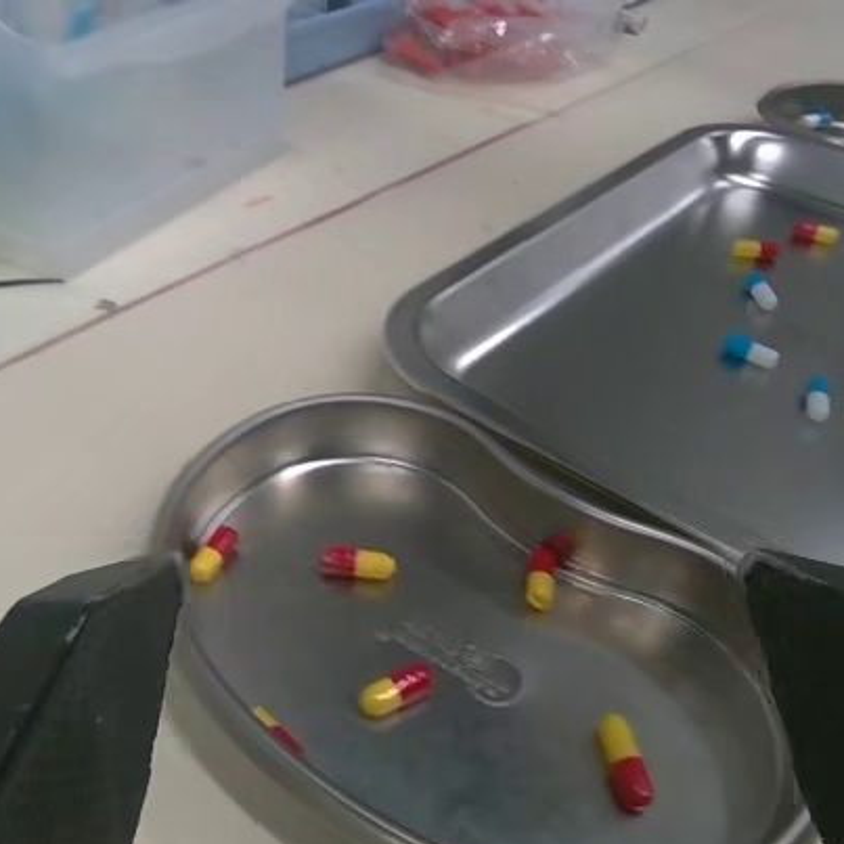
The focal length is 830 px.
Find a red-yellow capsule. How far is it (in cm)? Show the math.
Position in the image: (342, 564)
Endpoints: (321, 560), (396, 566)
Apparent span = sqrt((396 - 321)**2 + (566 - 560)**2) = 75 px
True span ~ 2.1 cm
Distance = focal length * true span / apparent span = 830 * 2.1 / 75 = 23.2 cm
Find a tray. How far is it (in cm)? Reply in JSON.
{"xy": [478, 790], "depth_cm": 18.6}
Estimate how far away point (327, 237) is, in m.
0.37
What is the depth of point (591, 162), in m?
0.43
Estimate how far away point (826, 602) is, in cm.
8.2
